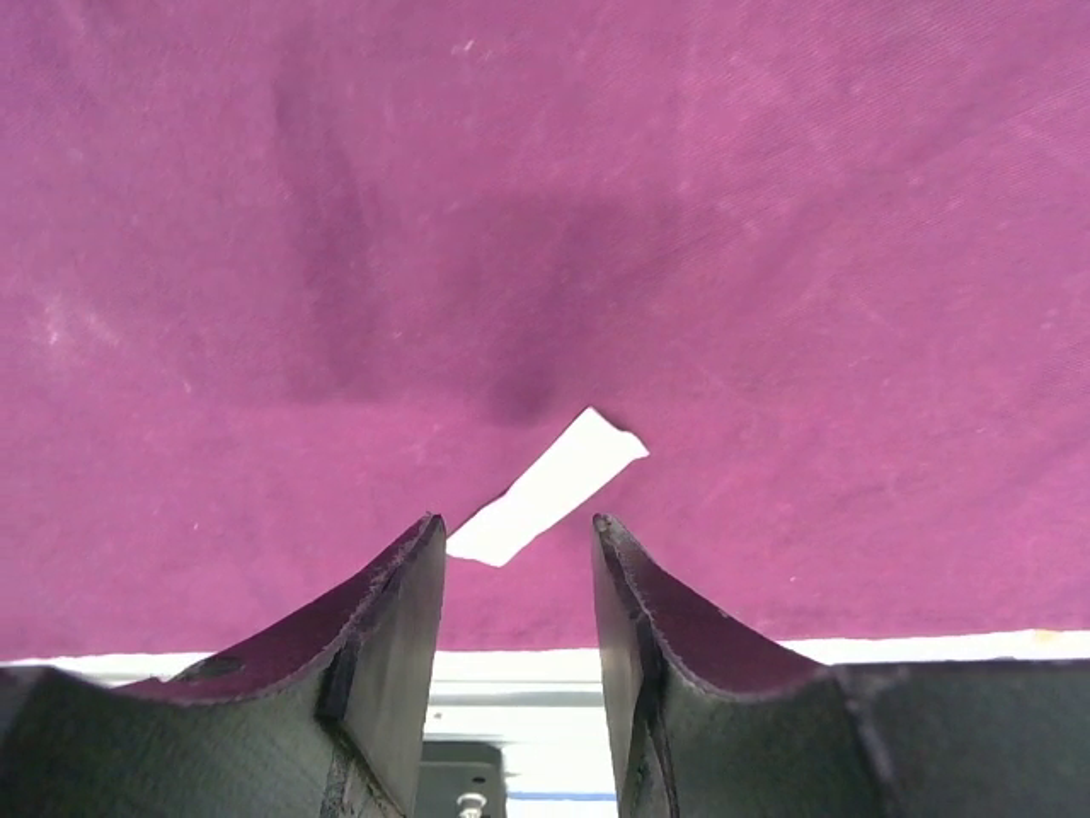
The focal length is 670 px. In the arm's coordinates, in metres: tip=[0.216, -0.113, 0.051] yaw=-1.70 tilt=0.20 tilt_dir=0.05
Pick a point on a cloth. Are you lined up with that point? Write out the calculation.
Cloth: pixel (334, 251)
Where the gripper would land: (529, 420)
Offset right in the picture ≈ -0.045 m
Offset up in the picture ≈ 0.048 m
Picture right, in the arm's axes = (cos(yaw), sin(yaw)) = (cos(-1.70), sin(-1.70)) = (-0.129, -0.992)
Picture up, in the arm's axes = (-sin(yaw), cos(yaw)) = (0.992, -0.129)
Move = offset right * picture right + offset up * picture up = -0.045 * (-0.129, -0.992) + 0.048 * (0.992, -0.129) = (0.053, 0.038) m
Goal = tip + move = (0.216, -0.113) + (0.053, 0.038) = (0.269, -0.075) m
Distance to move = sqrt(0.053^2 + 0.038^2) = 0.065 m
Lined up (within 0.02 m)? 0.065 >= 0.02, so no
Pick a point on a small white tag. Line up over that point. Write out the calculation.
Small white tag: pixel (588, 455)
Where the gripper would land: (529, 420)
Offset right in the picture ≈ 0.016 m
Offset up in the picture ≈ -0.012 m
Picture right, in the arm's axes = (cos(yaw), sin(yaw)) = (cos(-1.70), sin(-1.70)) = (-0.129, -0.992)
Picture up, in the arm's axes = (-sin(yaw), cos(yaw)) = (0.992, -0.129)
Move = offset right * picture right + offset up * picture up = 0.016 * (-0.129, -0.992) + (-0.012) * (0.992, -0.129) = (-0.014, -0.014) m
Goal = tip + move = (0.216, -0.113) + (-0.014, -0.014) = (0.202, -0.127) m
Distance to move = sqrt((-0.014)^2 + (-0.014)^2) = 0.01980 m
Lined up before moving (within 0.02 m)? 0.01980 < 0.02, so yes
